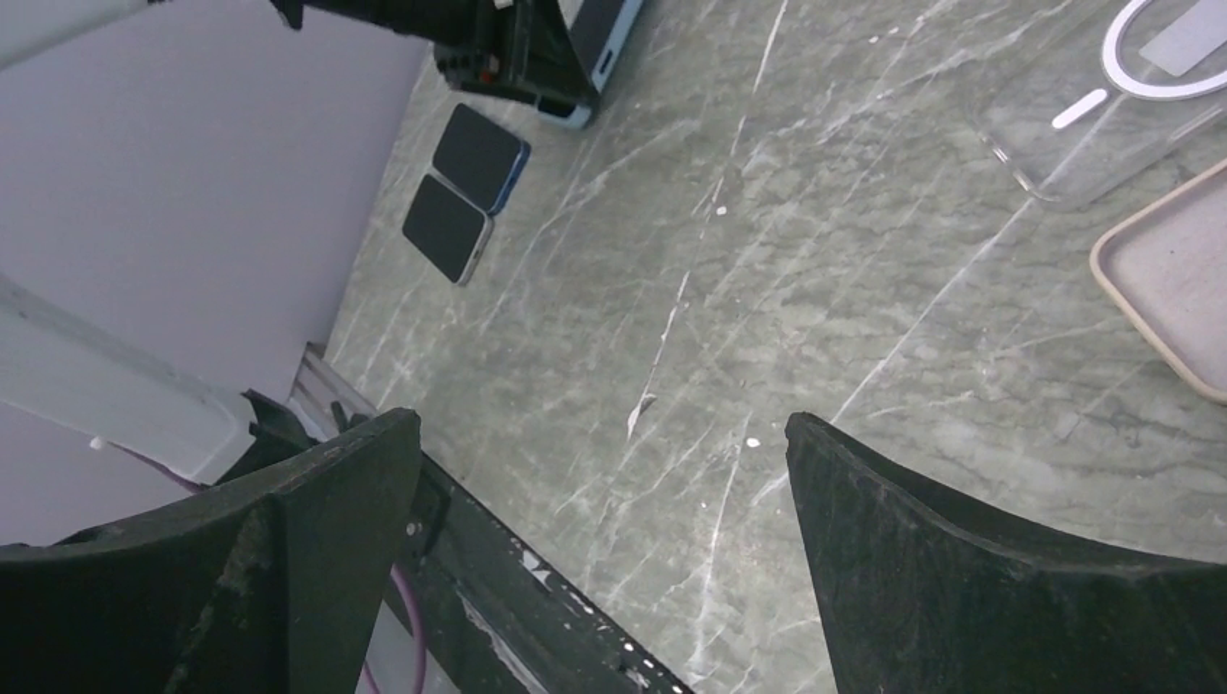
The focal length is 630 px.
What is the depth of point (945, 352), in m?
0.28
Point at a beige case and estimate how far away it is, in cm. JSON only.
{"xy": [1161, 256], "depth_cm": 23.3}
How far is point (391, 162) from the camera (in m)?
0.74
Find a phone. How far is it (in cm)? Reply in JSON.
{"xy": [444, 227], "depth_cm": 60.2}
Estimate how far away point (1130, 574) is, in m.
0.05
